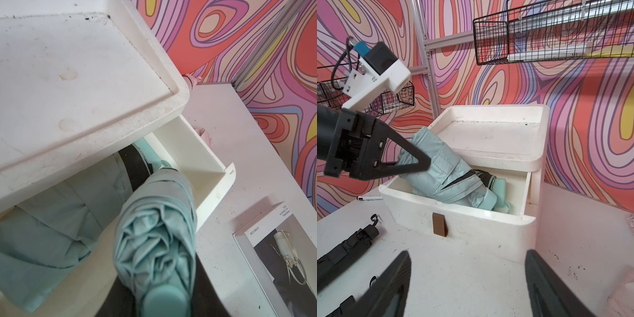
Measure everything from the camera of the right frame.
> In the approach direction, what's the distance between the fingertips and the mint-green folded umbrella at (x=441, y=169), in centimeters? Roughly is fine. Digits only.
15
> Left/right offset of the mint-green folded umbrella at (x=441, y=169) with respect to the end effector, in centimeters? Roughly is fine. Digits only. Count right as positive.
-4
